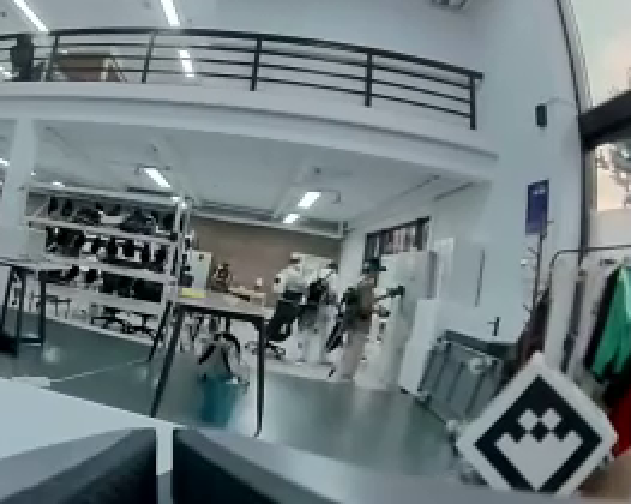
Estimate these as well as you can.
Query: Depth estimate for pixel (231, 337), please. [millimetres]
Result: 2942 millimetres
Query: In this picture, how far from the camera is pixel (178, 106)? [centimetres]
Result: 343.7 centimetres
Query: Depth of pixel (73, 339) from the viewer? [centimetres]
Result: 287.9 centimetres
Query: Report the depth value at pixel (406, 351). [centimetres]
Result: 440.5 centimetres
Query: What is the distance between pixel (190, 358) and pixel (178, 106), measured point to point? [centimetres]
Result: 267.4 centimetres
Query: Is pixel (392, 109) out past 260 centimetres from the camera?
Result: yes
